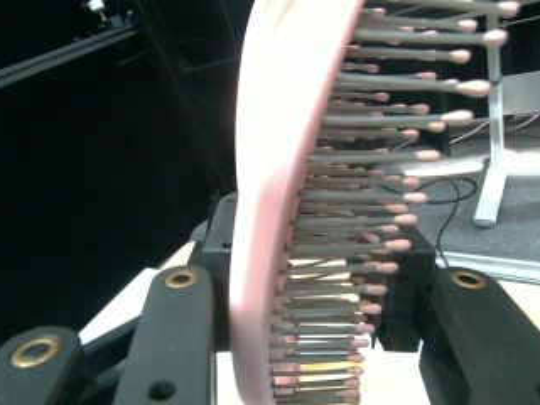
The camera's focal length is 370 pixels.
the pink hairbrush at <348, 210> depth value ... 0.076 m
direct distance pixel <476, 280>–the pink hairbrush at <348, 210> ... 0.029 m
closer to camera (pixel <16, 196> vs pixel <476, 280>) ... pixel <476, 280>
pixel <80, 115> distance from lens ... 1.144 m
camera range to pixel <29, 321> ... 1.060 m
